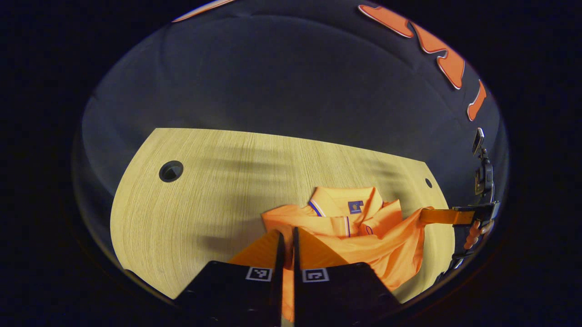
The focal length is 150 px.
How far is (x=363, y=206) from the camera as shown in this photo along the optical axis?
0.264 meters

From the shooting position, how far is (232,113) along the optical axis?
273mm

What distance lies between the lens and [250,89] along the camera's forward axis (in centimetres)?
22.4

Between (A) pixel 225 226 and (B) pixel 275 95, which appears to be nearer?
(A) pixel 225 226

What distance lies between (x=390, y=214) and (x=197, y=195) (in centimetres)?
37.8

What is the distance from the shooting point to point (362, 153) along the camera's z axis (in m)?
0.395

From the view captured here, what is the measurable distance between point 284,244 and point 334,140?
327 mm

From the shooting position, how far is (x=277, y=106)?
0.875 ft

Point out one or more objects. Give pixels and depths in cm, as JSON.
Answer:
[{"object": "pale wooden table", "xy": [190, 213], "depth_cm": 18.1}, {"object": "collar", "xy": [345, 202], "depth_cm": 26.5}, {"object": "shirt", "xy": [363, 236], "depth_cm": 19.7}]

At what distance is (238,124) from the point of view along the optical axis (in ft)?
0.996

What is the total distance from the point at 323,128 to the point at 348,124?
64mm

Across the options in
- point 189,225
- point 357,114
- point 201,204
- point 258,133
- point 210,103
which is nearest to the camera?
point 189,225

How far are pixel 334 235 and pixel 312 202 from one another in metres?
0.078

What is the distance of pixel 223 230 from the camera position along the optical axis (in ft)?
0.591

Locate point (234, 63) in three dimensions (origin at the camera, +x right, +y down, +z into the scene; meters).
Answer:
(-0.092, -0.194, 0.168)

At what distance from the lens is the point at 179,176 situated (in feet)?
0.718

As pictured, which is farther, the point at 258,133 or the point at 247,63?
the point at 258,133

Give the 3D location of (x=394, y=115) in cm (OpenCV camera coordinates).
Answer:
(26.2, -14.7, 27.5)
